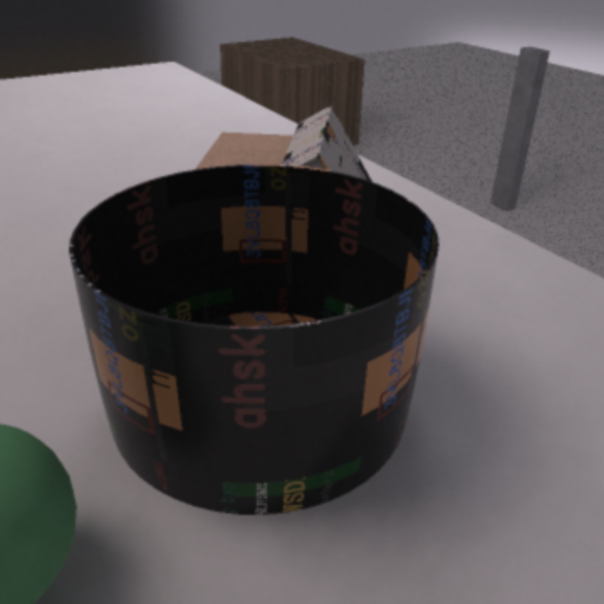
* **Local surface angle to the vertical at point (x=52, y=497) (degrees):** 24
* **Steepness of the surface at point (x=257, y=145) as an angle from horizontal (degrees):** 0
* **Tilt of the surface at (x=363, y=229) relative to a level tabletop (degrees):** 89
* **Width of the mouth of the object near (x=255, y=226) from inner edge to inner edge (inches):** 5.8
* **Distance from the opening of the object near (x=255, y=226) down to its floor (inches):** 3.5
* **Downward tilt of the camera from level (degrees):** 32
